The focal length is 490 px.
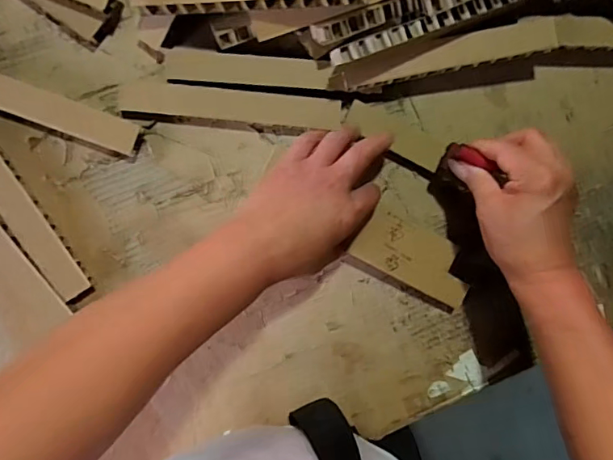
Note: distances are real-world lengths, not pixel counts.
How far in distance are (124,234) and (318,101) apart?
8.69 inches

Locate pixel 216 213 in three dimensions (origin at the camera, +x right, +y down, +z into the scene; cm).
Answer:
(-8.5, -1.5, 47.4)

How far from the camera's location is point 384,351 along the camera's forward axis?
1.605ft

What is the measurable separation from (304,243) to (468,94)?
254 millimetres

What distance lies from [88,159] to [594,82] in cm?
51.0

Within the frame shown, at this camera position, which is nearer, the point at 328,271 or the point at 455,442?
the point at 328,271

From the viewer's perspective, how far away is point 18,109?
1.495 ft

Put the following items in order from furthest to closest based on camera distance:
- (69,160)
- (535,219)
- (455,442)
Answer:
(455,442), (69,160), (535,219)

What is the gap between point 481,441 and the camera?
4.051ft

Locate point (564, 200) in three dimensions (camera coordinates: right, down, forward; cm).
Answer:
(20.4, -2.3, 37.9)

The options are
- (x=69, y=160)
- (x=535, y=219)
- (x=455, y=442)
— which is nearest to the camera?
(x=535, y=219)

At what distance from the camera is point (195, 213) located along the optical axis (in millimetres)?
475

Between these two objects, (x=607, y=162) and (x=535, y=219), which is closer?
(x=535, y=219)

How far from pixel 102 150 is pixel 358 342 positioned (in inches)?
11.99

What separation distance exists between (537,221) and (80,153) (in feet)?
1.324

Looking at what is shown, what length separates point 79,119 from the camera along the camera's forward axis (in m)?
0.460

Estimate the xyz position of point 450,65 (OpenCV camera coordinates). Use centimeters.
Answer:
(13.5, -15.3, 45.4)

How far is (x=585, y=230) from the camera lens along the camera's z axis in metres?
0.506

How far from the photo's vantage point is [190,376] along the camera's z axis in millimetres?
475

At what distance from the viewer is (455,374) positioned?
49.5cm

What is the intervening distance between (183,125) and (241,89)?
0.064 m

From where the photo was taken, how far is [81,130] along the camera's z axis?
18.13 inches
